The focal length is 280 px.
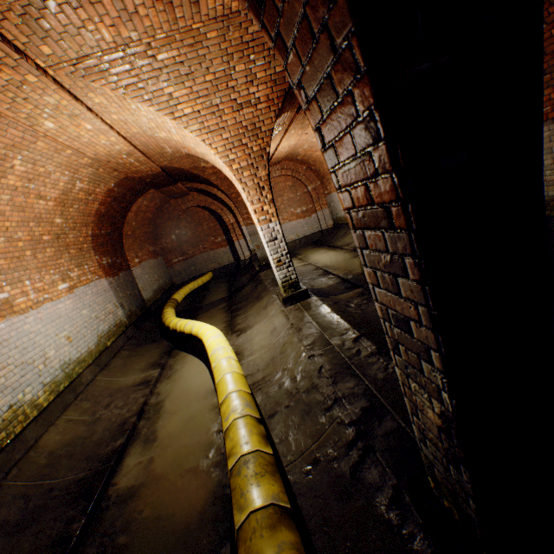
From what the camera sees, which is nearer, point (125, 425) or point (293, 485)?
point (293, 485)

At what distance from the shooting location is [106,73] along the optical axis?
3502mm

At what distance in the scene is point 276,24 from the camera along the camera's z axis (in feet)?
3.42

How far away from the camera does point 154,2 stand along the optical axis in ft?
9.32

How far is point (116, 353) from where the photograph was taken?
7.11 meters

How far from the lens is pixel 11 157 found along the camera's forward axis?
435 centimetres

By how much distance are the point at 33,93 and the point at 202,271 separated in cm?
1284

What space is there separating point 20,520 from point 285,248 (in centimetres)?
531

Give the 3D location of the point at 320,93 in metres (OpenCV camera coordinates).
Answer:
(0.16, -0.66, 1.01)

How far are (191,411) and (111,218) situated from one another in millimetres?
7306

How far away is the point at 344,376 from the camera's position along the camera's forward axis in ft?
10.4

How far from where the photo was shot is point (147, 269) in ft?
39.3

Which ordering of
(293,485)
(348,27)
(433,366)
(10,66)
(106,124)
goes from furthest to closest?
(106,124) → (10,66) → (293,485) → (433,366) → (348,27)

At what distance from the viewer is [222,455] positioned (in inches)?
131

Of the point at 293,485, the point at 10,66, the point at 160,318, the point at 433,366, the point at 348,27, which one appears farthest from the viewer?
the point at 160,318

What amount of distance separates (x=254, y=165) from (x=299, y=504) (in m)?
5.07

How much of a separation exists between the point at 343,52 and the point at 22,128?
533 centimetres

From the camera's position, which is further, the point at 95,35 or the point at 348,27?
the point at 95,35

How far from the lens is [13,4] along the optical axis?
2.38 metres

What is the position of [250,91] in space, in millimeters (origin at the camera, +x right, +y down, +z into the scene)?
(-426, -2995, 4469)

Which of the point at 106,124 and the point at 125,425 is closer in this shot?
the point at 125,425

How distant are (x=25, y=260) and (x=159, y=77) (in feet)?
14.2

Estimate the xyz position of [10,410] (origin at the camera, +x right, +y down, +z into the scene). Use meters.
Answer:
(-3.98, 2.00, 4.14)
